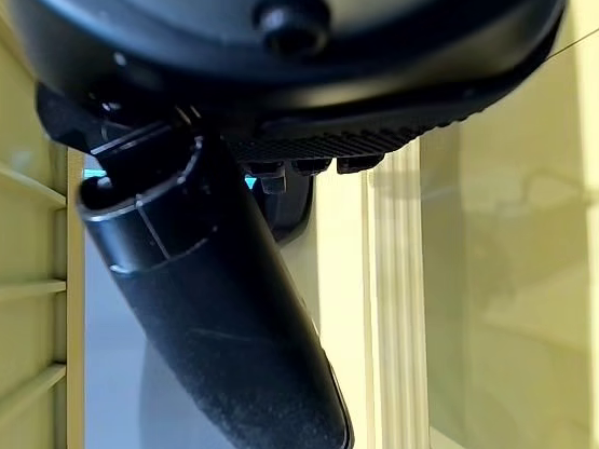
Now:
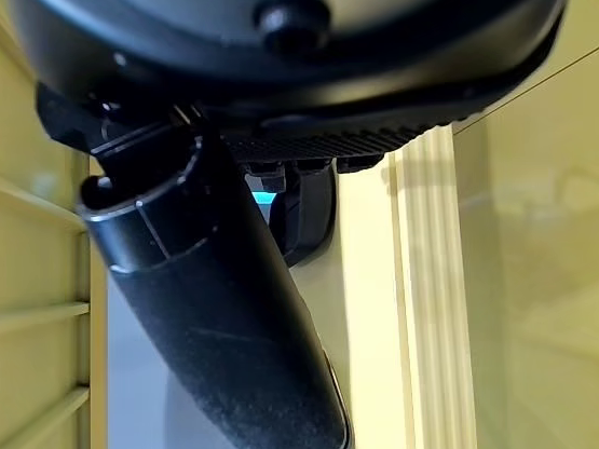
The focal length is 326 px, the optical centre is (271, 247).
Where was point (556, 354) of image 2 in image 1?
[512, 341]
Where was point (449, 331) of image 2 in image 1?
[409, 312]
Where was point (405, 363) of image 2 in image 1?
[368, 340]
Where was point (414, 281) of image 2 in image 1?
[381, 265]
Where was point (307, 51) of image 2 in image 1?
on the gripper
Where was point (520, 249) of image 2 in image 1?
[486, 243]
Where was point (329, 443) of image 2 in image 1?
on the gripper
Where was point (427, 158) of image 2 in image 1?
hidden
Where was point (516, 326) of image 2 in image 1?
[478, 315]
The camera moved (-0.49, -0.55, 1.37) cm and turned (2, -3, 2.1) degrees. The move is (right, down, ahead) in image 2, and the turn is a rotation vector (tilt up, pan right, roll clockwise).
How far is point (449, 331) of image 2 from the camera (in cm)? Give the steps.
Match in image 1: (409, 312)
Lens distortion: small
Corrected for the turn = (409, 312) rotated by (-2, 3, -2.1) degrees = (433, 320)
Parallax in x = 433 - 449 = -16 px
Pixels from centre = 433 - 271 = 162 px
Depth = (focal length * move right - pixels from centre * move ahead) / parallax = (326 * (-0.49) - 162 * 1.37) / (-16) = (-159.74 - 221.94) / (-16) = -381.68 / (-16) = 23.9 cm
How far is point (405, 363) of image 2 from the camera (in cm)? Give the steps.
Match in image 1: (368, 340)
Lens distortion: small
Corrected for the turn = (368, 340) rotated by (-2, 3, -2.1) degrees = (392, 350)
Parallax in x = 392 - 405 = -13 px
Pixels from centre = 392 - 271 = 121 px
Depth = (focal length * move right - pixels from centre * move ahead) / parallax = (326 * (-0.49) - 121 * 1.37) / (-13) = (-159.74 - 165.77) / (-13) = -325.51 / (-13) = 25.0 cm
